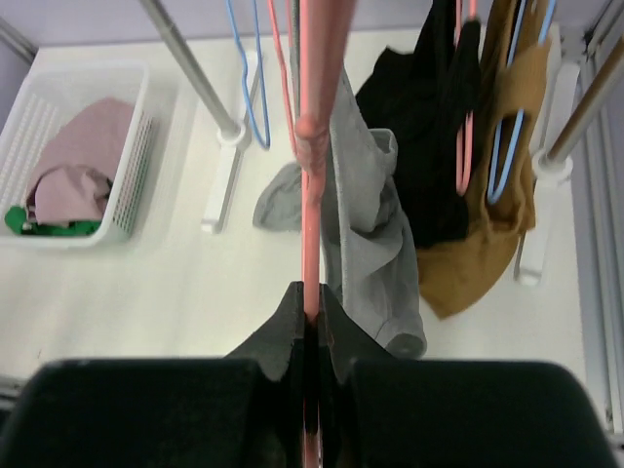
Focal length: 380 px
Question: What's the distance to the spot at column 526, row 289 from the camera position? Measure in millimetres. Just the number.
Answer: 530

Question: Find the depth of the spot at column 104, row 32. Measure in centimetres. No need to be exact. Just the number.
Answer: 82

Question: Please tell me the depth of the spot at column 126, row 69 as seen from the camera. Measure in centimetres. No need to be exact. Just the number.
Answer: 68

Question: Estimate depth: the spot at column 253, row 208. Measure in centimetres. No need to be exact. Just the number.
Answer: 65

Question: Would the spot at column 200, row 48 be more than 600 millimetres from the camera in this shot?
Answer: Yes

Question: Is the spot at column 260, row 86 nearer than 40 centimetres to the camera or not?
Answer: No

